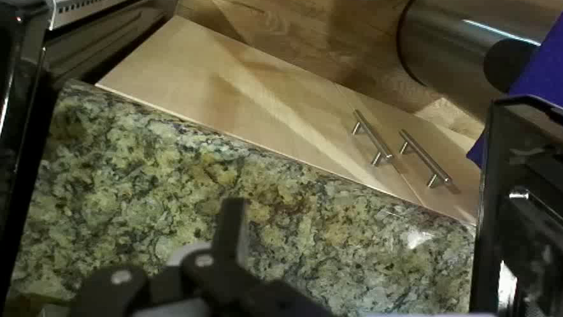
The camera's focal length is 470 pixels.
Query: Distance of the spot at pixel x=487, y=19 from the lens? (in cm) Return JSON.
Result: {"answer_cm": 85.2}
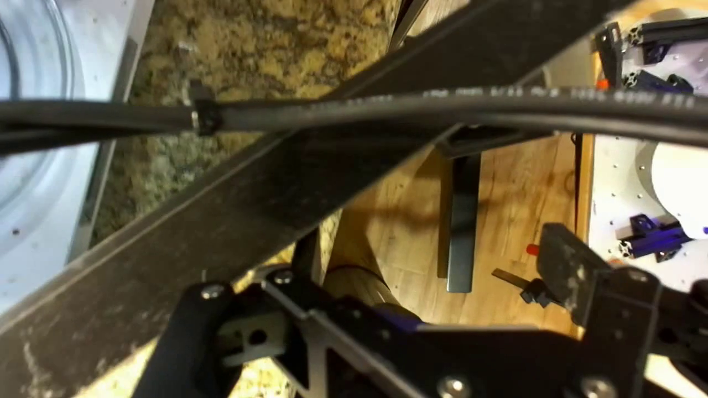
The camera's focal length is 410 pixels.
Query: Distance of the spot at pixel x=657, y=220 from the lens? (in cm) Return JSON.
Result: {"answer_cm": 58.0}
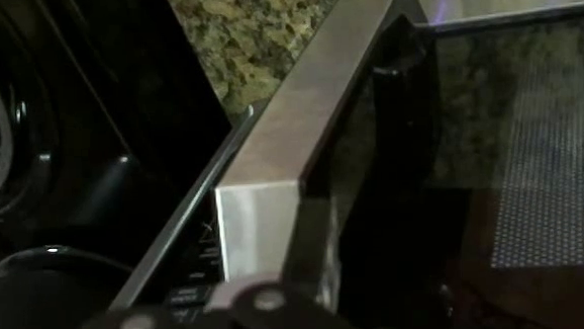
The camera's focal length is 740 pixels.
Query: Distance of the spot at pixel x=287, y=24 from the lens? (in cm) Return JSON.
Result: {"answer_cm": 44.6}
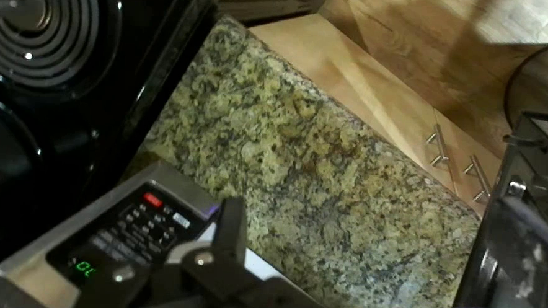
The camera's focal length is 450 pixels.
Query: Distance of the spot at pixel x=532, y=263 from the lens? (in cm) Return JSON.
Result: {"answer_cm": 13.2}
